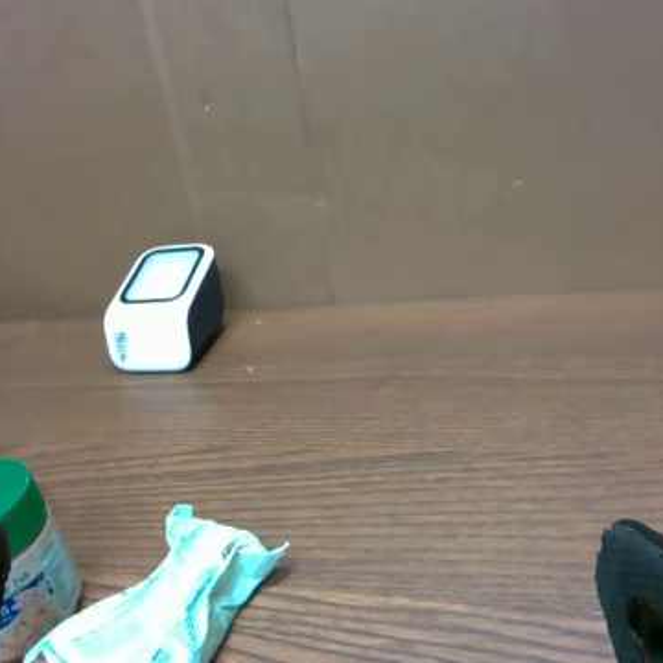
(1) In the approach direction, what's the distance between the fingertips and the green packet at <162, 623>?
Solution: About 4.8 inches.
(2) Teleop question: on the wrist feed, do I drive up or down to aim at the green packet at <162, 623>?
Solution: Down.
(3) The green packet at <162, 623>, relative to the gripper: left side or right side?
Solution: Left.
